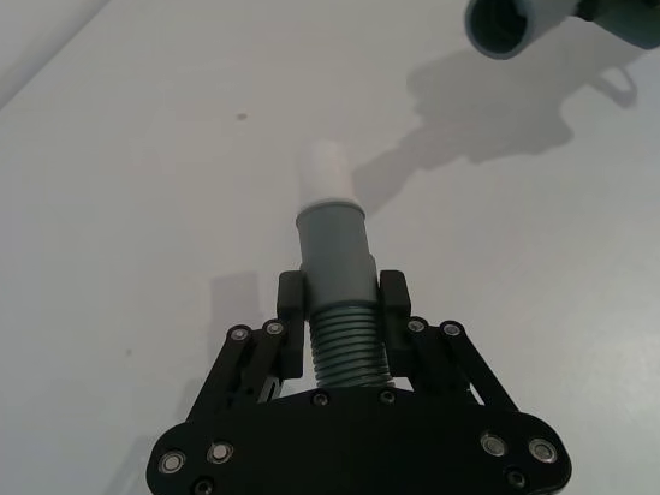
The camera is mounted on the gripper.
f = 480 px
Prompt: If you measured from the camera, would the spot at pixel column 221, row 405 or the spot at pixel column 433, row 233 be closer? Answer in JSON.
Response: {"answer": "spot at pixel column 221, row 405"}

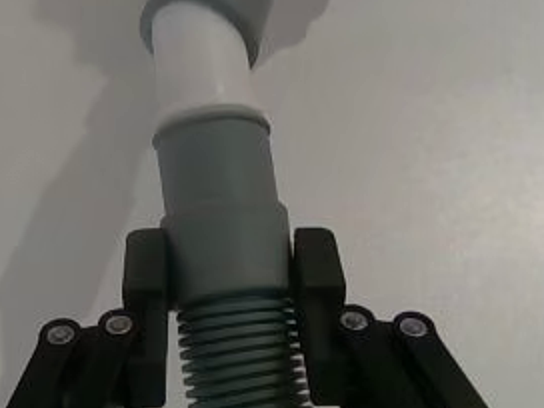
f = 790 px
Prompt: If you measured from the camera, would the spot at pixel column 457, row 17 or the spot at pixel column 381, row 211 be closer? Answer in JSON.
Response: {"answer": "spot at pixel column 381, row 211"}

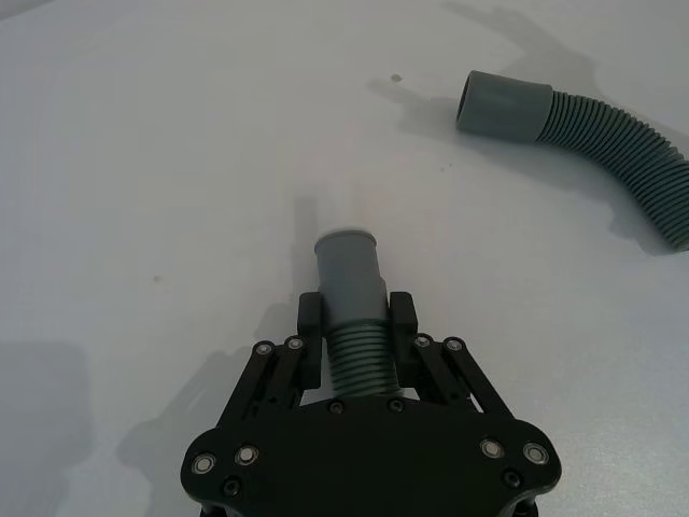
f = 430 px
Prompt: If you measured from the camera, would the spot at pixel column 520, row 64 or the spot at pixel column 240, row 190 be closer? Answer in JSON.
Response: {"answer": "spot at pixel column 240, row 190"}

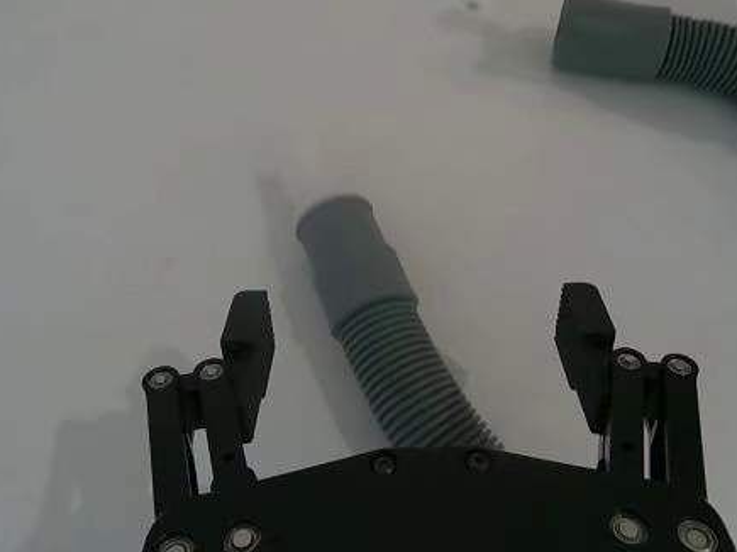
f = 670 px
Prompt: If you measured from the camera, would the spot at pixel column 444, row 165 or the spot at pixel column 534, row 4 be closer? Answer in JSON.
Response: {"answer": "spot at pixel column 444, row 165"}

